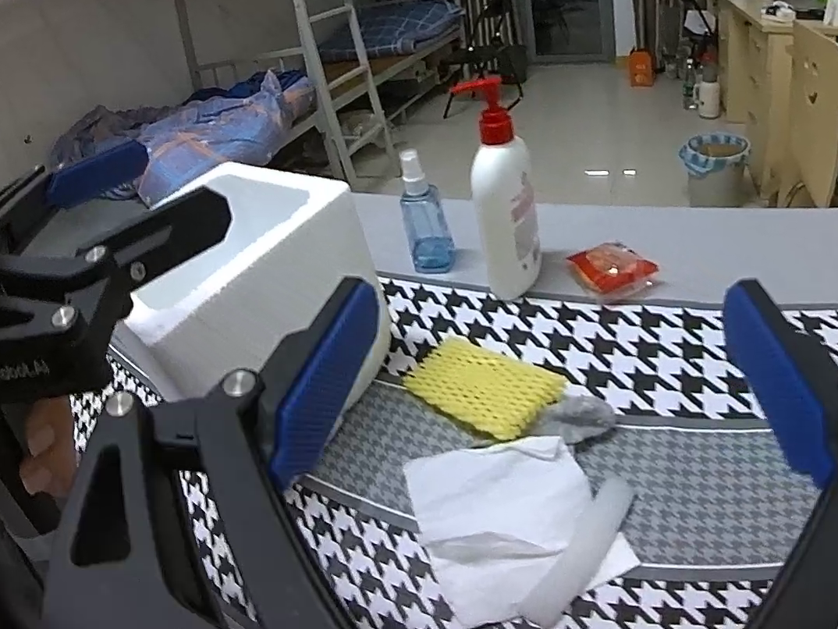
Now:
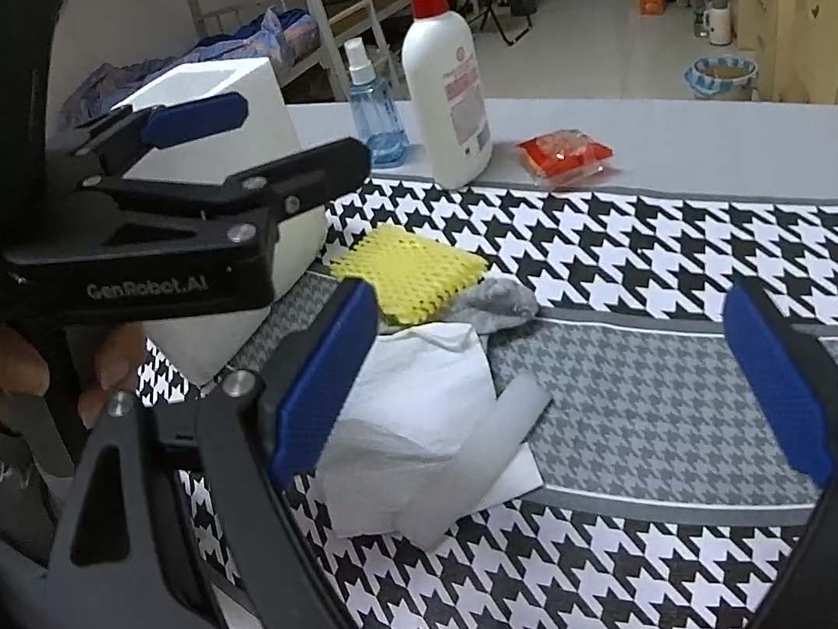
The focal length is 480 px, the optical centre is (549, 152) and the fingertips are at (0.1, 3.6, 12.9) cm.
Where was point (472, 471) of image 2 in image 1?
[581, 560]
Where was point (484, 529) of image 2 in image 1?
[593, 605]
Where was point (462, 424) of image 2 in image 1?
[567, 523]
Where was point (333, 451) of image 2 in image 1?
[450, 553]
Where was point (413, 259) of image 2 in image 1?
[495, 376]
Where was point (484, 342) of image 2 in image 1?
[572, 450]
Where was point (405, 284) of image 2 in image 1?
[495, 402]
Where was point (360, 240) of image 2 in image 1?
[428, 352]
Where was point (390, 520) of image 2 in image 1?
[511, 609]
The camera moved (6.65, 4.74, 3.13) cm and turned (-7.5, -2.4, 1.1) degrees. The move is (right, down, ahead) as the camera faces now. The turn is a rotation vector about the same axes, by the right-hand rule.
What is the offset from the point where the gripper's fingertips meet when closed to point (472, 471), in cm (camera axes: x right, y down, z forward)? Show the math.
Match in image 1: (581, 560)
Lens distortion: too large to triangulate
Estimated depth ~ 18.9 cm
Right of the camera ~ -3.6 cm
Down from the camera ~ 15.1 cm
Offset = (right, down, depth) - fingertips = (-3.6, 15.1, 18.9) - (0.1, 3.6, 12.9) = (-3.7, 11.5, 6.0) cm
Between the fingers? no
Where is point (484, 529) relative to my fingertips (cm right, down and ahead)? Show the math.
Match in image 1: (593, 605)
Lens distortion: too large to triangulate
Estimated depth ~ 16.9 cm
Right of the camera ~ -3.0 cm
Down from the camera ~ 17.4 cm
Offset = (right, down, depth) - fingertips = (-3.0, 17.4, 16.9) - (0.1, 3.6, 12.9) = (-3.1, 13.8, 4.0) cm
Between the fingers? no
